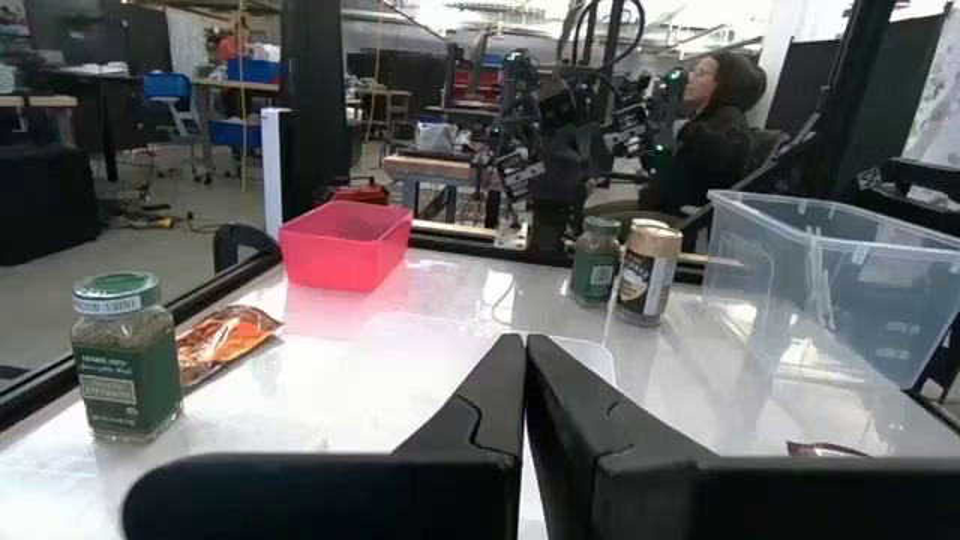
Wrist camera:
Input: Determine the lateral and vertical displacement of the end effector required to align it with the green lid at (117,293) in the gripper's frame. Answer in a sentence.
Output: The in-plane displacement from the gripper axis to the green lid at (117,293) amounts to 0.232 m to the left and 0.055 m down.
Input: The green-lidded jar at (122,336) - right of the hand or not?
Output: No
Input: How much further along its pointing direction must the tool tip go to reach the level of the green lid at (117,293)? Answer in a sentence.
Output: I'd say 0.173 m.
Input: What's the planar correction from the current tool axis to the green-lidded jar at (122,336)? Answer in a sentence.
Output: It's 0.234 m to the left and 0.083 m down in the gripper's frame.
